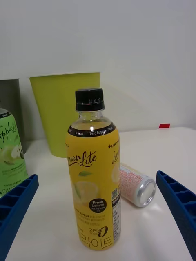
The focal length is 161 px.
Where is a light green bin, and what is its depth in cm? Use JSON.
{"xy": [65, 110], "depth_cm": 40.5}
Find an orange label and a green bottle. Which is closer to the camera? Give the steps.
Orange label: pixel (135, 186), depth ≈ 26.3 cm
Green bottle: pixel (11, 151), depth ≈ 29.8 cm
Depths: 26.3 < 29.8
Closer: orange label
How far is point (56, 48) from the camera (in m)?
0.498
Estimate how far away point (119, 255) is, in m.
0.207
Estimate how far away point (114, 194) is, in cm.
18.8
